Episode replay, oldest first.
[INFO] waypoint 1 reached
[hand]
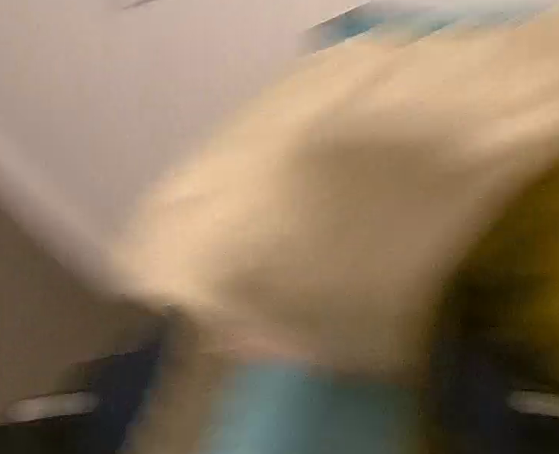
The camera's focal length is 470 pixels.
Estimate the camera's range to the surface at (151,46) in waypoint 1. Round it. Around 40 centimeters.
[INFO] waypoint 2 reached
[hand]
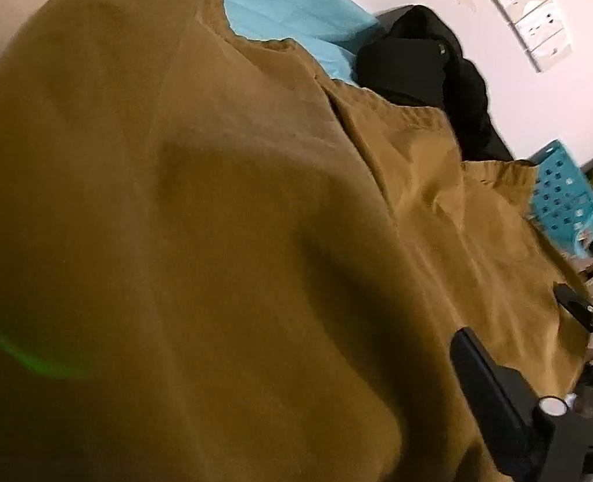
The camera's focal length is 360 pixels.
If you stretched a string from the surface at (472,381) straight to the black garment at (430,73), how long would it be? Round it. Around 33 centimeters.
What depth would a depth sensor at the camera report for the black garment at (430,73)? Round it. Around 32 centimeters.
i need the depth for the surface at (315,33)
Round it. Around 35 centimeters.
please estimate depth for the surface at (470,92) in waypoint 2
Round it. Around 34 centimeters.
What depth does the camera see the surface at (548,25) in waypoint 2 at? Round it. Around 39 centimeters.
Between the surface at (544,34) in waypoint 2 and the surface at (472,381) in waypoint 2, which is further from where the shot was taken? The surface at (544,34) in waypoint 2.
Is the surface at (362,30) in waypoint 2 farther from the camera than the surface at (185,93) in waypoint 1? Nope.
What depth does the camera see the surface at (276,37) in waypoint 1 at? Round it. Around 36 centimeters.
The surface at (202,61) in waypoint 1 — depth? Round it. Around 40 centimeters.
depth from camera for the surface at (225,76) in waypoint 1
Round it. Around 41 centimeters.
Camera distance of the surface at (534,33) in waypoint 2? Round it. Around 40 centimeters.
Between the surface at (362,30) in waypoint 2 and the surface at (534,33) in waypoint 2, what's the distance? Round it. Around 31 centimeters.
